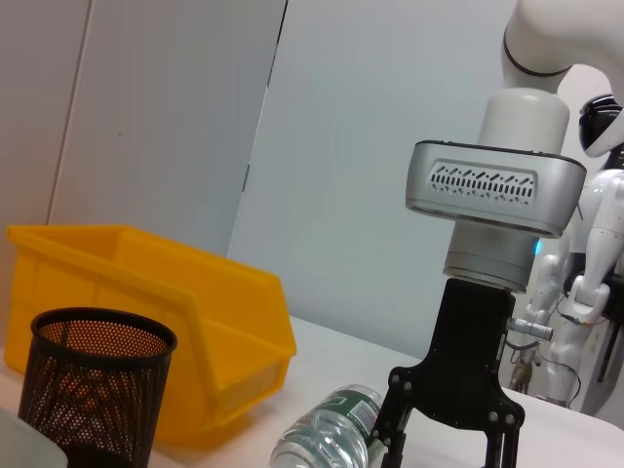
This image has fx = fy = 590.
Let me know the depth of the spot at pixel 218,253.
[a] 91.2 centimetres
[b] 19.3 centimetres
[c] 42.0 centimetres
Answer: [a]
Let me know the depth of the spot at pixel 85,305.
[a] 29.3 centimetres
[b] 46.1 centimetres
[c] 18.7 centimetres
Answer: [b]
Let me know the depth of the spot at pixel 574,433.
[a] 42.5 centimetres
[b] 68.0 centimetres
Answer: [b]
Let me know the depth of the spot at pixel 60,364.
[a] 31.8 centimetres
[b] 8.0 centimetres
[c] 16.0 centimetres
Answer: [a]
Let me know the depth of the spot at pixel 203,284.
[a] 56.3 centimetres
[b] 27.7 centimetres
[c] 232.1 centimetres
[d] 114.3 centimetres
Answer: [a]
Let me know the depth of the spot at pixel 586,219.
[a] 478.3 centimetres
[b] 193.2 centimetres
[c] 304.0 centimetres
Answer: [b]
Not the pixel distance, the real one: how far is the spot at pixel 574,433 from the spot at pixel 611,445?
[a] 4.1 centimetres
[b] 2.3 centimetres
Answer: [a]
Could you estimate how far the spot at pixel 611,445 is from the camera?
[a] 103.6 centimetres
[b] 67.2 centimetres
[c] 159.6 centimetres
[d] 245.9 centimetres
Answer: [b]
